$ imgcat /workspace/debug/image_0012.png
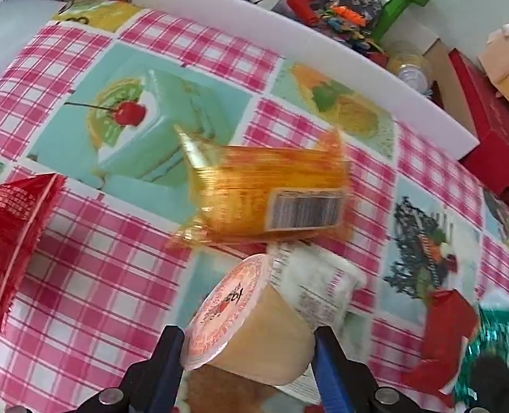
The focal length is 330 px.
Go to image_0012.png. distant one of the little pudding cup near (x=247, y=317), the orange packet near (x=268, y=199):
The orange packet.
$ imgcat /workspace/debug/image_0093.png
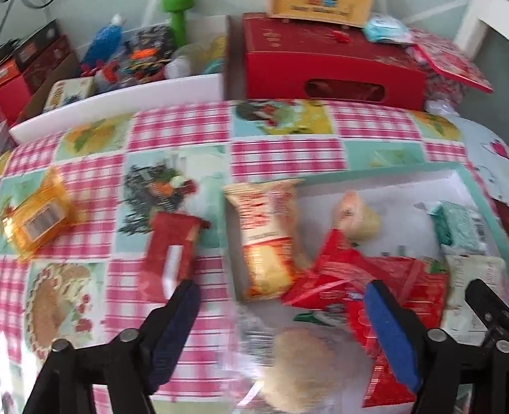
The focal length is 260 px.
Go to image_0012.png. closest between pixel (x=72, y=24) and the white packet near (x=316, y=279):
The white packet near (x=316, y=279).
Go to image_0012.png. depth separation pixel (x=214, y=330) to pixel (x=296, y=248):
9.0 cm.
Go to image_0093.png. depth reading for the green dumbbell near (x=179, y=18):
42.9 cm.
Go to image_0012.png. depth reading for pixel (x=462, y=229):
26.3 cm.
